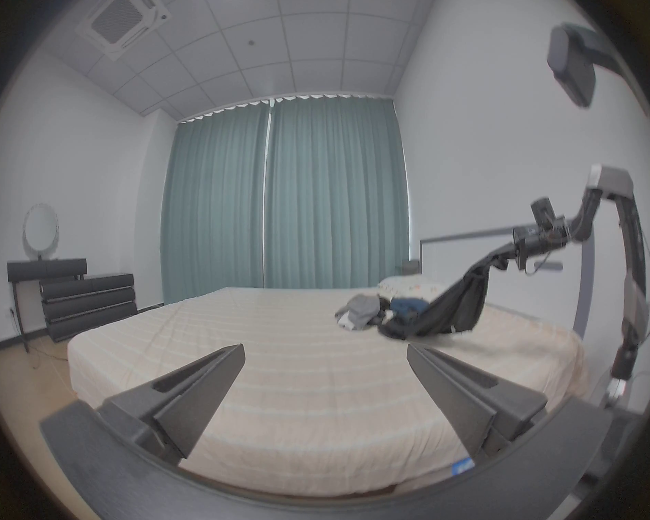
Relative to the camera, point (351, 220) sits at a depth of 77.0 in.
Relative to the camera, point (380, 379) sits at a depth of 15.6 in.
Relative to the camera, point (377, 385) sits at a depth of 14.7 in.
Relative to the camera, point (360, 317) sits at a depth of 28.2 in.
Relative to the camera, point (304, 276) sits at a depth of 77.8 in.
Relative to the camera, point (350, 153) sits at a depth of 76.0 in.
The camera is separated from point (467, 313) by 17.5 in.
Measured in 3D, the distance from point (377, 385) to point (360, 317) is 13.7 in.
